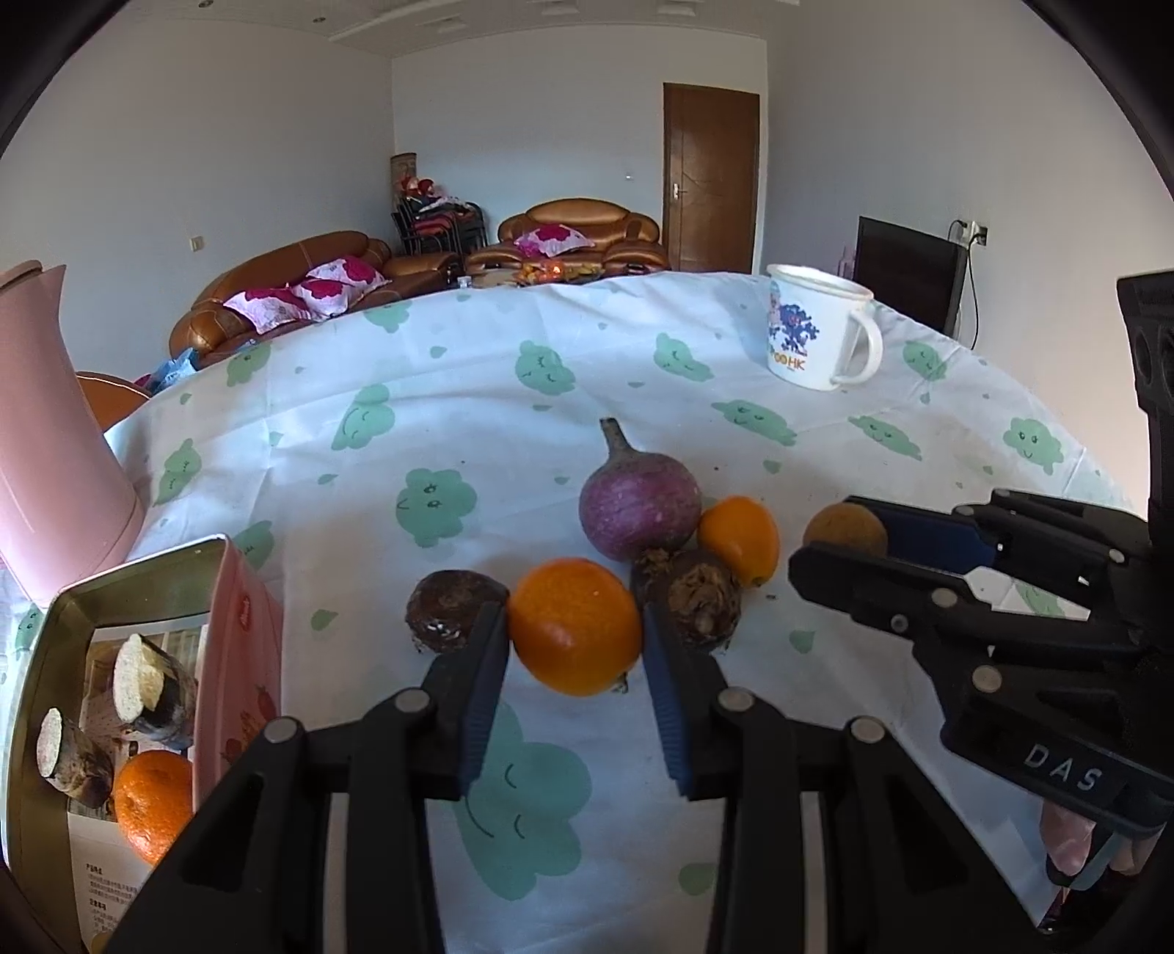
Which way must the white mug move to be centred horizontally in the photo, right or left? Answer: left
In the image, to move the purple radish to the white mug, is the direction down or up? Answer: up
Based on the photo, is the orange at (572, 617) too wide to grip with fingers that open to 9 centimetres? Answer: no
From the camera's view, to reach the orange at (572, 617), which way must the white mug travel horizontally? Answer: left
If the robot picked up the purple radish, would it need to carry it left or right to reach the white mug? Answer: right
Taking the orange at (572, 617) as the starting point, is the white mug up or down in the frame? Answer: up
